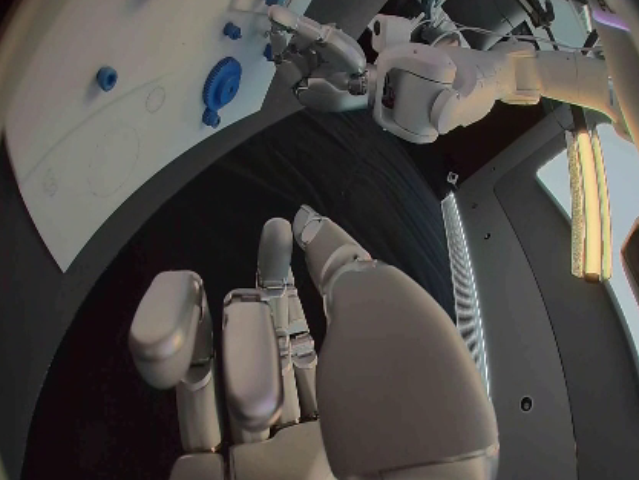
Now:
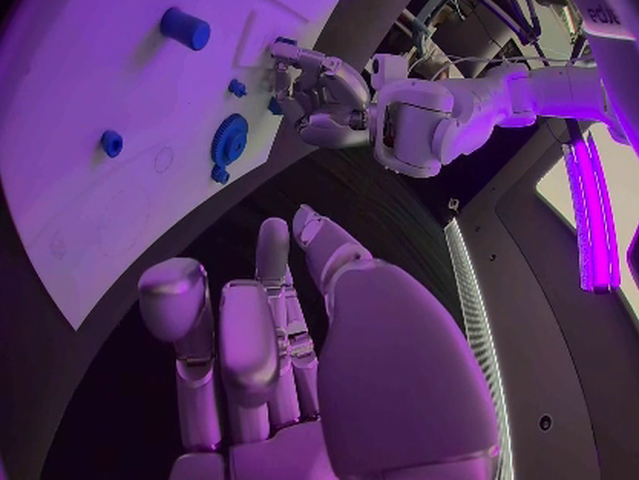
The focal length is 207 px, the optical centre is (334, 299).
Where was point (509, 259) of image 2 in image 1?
[503, 240]
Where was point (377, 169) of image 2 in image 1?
[376, 131]
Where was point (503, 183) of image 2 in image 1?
[504, 164]
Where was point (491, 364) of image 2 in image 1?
[477, 340]
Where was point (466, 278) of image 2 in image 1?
[459, 252]
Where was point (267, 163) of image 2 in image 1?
[261, 112]
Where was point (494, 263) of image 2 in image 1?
[488, 241]
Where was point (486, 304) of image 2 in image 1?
[477, 281]
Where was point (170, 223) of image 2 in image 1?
[160, 165]
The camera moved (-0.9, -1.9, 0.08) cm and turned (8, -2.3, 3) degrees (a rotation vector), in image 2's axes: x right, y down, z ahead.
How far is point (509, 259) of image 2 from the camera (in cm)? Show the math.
In image 1: (503, 240)
Lens distortion: too large to triangulate
Depth ≈ 153.4 cm
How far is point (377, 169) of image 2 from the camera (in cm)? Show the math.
In image 1: (376, 131)
Lens distortion: too large to triangulate
Depth ≈ 202.6 cm
